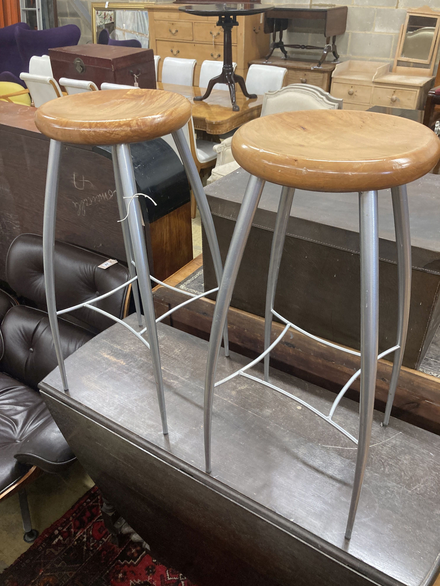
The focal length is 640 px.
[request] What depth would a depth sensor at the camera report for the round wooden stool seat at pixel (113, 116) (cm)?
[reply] 142 cm
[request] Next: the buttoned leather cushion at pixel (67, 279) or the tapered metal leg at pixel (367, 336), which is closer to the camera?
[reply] the tapered metal leg
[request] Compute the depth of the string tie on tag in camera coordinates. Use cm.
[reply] 141 cm
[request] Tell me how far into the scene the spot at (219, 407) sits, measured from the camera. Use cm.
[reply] 183 cm
